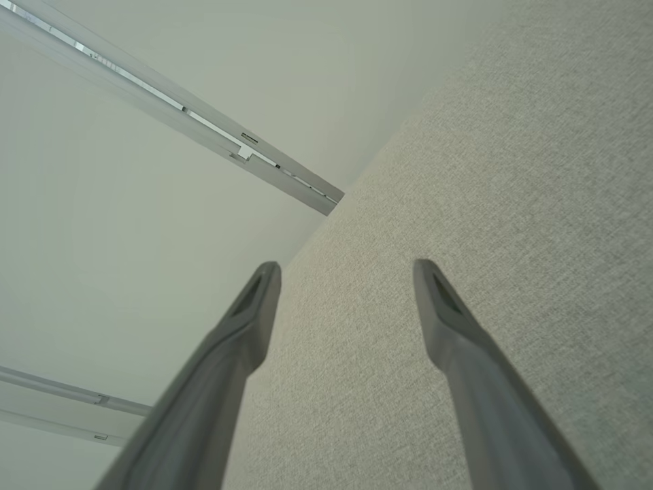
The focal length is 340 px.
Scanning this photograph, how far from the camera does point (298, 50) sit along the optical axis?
61.3 cm

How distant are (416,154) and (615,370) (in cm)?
24.4

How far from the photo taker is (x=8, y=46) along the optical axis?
55.6 cm

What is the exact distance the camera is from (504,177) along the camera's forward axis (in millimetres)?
217

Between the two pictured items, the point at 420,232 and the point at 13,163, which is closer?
the point at 420,232

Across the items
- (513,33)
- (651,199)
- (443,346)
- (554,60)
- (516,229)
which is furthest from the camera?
(513,33)

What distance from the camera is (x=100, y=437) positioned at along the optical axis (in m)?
1.042

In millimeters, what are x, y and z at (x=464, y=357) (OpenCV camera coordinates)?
(31, 25, 74)

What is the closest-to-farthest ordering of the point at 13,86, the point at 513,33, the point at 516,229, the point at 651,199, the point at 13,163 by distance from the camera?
the point at 651,199, the point at 516,229, the point at 513,33, the point at 13,86, the point at 13,163

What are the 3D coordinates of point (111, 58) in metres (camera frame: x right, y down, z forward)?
(-0.379, -0.330, 0.588)

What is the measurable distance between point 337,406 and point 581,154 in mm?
230

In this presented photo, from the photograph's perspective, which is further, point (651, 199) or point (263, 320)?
point (651, 199)

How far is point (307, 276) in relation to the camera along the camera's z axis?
0.407 meters

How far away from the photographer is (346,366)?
0.263 metres

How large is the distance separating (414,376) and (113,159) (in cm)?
73.2

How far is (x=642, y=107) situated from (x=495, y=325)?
5.33 inches

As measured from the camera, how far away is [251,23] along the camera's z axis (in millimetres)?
583

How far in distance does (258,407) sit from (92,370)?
0.957m

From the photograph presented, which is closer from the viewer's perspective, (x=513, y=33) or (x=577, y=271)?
(x=577, y=271)

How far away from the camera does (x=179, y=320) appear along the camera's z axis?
37.69 inches

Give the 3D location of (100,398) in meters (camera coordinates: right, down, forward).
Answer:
(-0.735, 0.500, 1.092)

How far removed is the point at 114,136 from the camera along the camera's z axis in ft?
2.174

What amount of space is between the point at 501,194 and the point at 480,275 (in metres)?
0.056
